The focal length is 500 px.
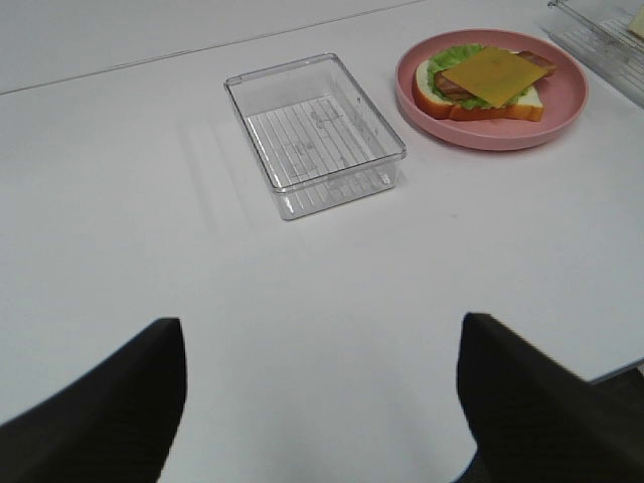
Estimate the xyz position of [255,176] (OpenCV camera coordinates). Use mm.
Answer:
(-68, -45, 517)

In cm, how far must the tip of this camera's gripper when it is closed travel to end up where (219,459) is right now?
26.0

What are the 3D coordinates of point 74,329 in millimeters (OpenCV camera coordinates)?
(-199, 89, 406)

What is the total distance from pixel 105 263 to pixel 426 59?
437mm

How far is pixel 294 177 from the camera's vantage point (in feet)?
1.686

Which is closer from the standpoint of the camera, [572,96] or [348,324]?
[348,324]

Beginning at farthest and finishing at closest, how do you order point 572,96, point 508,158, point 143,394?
point 572,96, point 508,158, point 143,394

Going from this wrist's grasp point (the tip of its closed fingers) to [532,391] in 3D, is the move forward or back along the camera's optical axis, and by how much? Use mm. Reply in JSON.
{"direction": "back", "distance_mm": 35}

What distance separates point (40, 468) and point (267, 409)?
0.313 meters

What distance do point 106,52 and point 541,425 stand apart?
74.0 centimetres

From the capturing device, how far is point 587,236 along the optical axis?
448 mm

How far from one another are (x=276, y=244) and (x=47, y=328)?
199 mm

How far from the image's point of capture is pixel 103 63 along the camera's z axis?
672mm

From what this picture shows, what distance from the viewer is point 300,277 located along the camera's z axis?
431 millimetres

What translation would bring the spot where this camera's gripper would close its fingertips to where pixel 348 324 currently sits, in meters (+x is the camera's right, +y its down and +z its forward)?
(0.023, 0.053, 0.278)

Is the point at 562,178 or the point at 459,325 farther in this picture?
the point at 562,178

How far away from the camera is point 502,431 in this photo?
98mm

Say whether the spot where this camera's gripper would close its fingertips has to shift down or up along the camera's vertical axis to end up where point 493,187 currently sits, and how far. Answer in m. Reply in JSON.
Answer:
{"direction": "up", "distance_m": 0.063}

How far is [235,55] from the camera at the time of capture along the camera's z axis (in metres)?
0.673

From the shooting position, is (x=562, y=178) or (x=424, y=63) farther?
(x=424, y=63)

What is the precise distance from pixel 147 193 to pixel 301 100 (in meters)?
0.214

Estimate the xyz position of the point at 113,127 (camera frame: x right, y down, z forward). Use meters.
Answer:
(-0.240, -0.107, 0.581)

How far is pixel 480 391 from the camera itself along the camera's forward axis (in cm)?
10.7

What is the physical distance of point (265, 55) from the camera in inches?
26.39

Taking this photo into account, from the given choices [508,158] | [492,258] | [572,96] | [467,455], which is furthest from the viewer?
[572,96]

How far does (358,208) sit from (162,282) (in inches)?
7.59

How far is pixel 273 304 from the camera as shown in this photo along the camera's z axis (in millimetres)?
414
